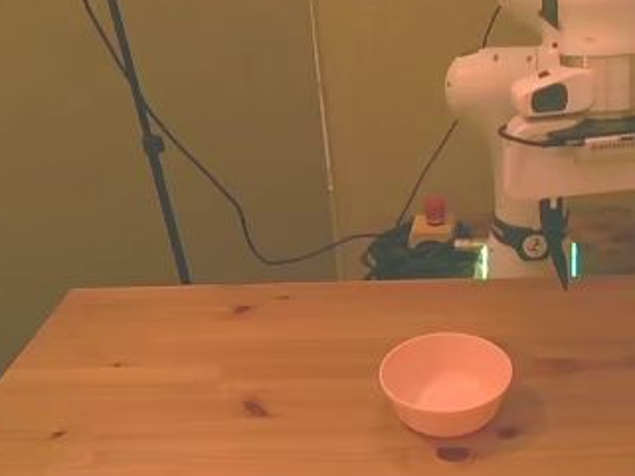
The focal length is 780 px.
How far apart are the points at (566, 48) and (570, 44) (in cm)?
0.6
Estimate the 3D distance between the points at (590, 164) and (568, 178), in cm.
2.3
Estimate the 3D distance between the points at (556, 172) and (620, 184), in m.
0.060
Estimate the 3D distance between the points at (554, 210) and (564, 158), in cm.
5.1
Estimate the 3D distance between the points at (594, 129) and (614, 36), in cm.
8.0
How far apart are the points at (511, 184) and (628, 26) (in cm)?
16.3
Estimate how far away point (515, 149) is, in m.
0.699
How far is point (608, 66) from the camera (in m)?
0.647
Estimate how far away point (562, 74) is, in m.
0.681
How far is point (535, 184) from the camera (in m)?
0.719
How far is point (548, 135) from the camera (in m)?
0.696
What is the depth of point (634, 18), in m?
0.633
